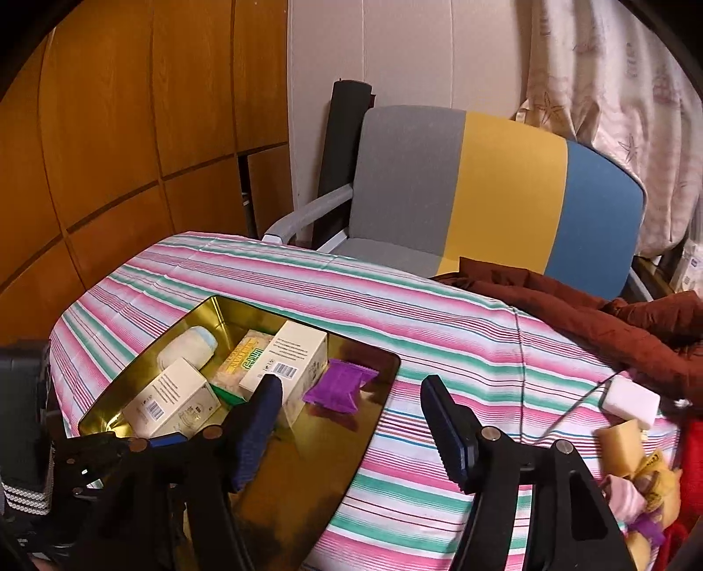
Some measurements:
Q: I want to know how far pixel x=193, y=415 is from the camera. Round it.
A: 21 centimetres
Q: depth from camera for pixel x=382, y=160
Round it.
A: 83 centimetres
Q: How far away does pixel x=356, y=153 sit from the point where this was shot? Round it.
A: 93 centimetres
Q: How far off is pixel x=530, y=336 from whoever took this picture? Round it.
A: 33 centimetres
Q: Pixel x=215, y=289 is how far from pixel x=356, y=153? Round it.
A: 81 centimetres
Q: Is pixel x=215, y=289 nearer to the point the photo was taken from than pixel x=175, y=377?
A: No
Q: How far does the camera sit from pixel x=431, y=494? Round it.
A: 19 centimetres
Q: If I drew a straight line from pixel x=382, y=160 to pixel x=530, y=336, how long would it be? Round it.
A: 76 centimetres
